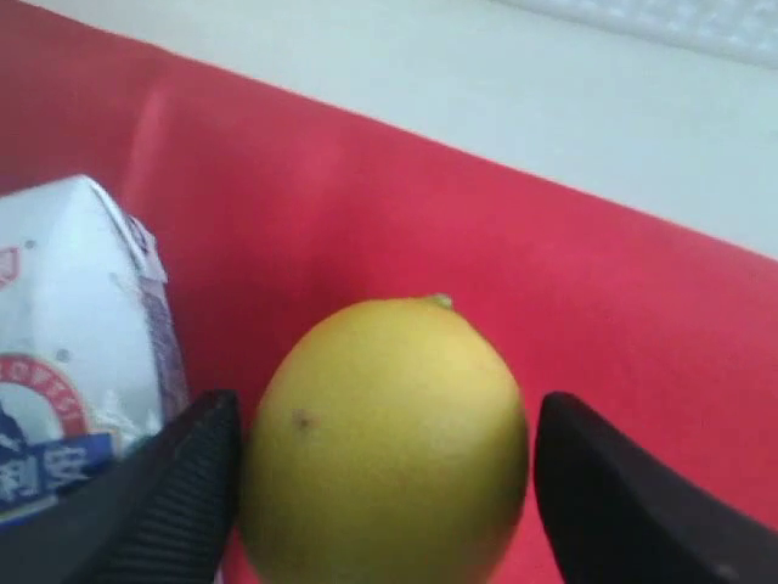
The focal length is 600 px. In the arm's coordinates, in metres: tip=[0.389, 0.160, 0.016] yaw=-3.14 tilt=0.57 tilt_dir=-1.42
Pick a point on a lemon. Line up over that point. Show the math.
Lemon: pixel (383, 439)
Spot straight below the gripper: (394, 435)
Gap right in the image: about 0.000 m
Gap up in the image: about 0.001 m
Image right, in the arm's axes = (cos(yaw), sin(yaw)) = (cos(-3.14), sin(-3.14)) = (-1.000, -0.002)
Image up, in the arm's axes = (-sin(yaw), cos(yaw)) = (0.002, -1.000)
Move = gap right * image right + gap up * image up = 0.000 * (-1.000, -0.002) + 0.001 * (0.002, -1.000) = (0.000, -0.001) m
New position = tip + move = (0.389, 0.160) + (0.000, -0.001) = (0.389, 0.159) m
Length of the move = sqrt(0.000^2 + (-0.001)^2) = 0.001 m
Lined up before the move (within 0.02 m)? 0.001 < 0.02, so yes
